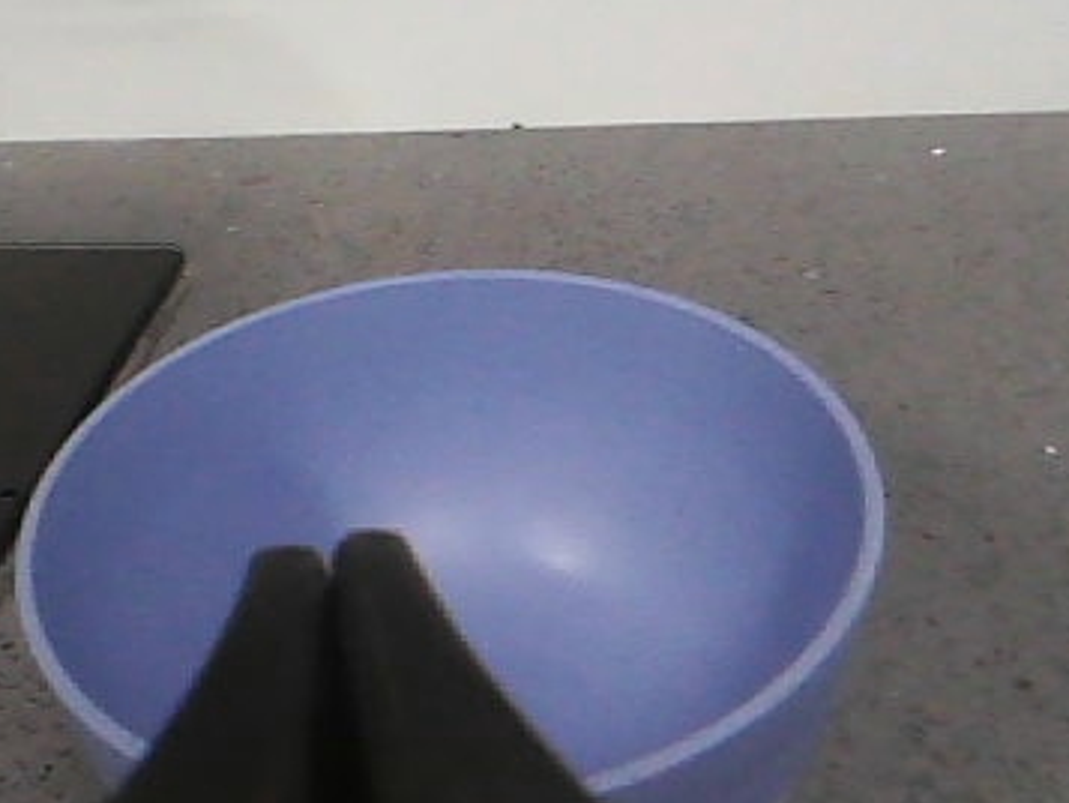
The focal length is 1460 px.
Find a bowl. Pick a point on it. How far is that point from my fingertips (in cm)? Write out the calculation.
Where the fingertips would meet: at (343, 648), depth: about 11.7 cm
Bowl: at (633, 498), depth: about 30.9 cm
Ahead = object depth - fingertip depth = 30.9 - 11.7 = 19.2 cm
Right of the fingertips: about 6.2 cm
Down from the fingertips: about 2.1 cm
Distance = sqrt(ahead^2 + right^2 + down^2) = sqrt(19.2^2 + 6.2^2 + 2.1^2) = 20.3 cm
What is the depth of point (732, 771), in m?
0.200
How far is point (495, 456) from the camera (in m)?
0.332
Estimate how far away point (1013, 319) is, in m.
0.414
